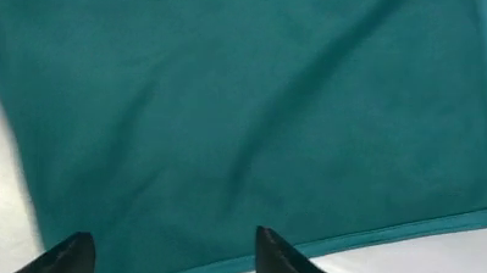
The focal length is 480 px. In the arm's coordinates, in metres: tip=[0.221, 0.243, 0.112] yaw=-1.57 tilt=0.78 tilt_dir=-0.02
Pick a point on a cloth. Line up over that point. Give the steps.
Cloth: at (298, 60)
Going straight down, the gripper lands at: (178, 203)
Error right in the picture ≈ 0.058 m
Error up in the picture ≈ 0.067 m
Picture right, in the arm's axes = (cos(yaw), sin(yaw)) = (cos(-1.57), sin(-1.57)) = (0.001, -1.000)
Picture up, in the arm's axes = (-sin(yaw), cos(yaw)) = (1.000, 0.001)
Move = error right × picture right + error up × picture up = 0.058 × (0.001, -1.000) + 0.067 × (1.000, 0.001) = (0.067, -0.058) m
Target = tip + move = (0.221, 0.243) + (0.067, -0.058) = (0.288, 0.185) m
Distance to move = √(0.067² + (-0.058)²) = 0.089 m
Lined up already (within 0.02 m)? 0.089 ≥ 0.02, so no
